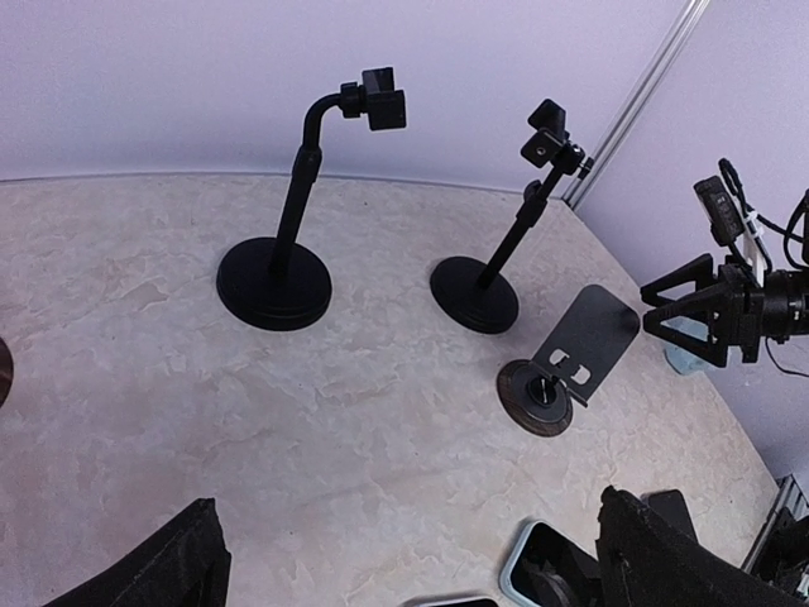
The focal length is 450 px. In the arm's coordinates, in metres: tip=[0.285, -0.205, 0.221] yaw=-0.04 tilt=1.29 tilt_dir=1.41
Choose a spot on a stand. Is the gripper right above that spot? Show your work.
Stand: pixel (470, 290)
Where the gripper would land: below the picture
Error right in the picture ≈ 0.160 m
Error up in the picture ≈ 0.347 m
Picture right, in the arm's axes = (cos(yaw), sin(yaw)) = (cos(-0.04), sin(-0.04)) = (0.999, -0.040)
Picture up, in the arm's axes = (-sin(yaw), cos(yaw)) = (0.040, 0.999)
Move = error right × picture right + error up × picture up = 0.160 × (0.999, -0.040) + 0.347 × (0.040, 0.999) = (0.174, 0.340) m
Goal = tip + move = (0.285, -0.205) + (0.174, 0.340) = (0.459, 0.135) m
Distance to move = √(0.174² + 0.340²) = 0.382 m
Lined up (within 0.02 m)? 0.382 ≥ 0.02, so no
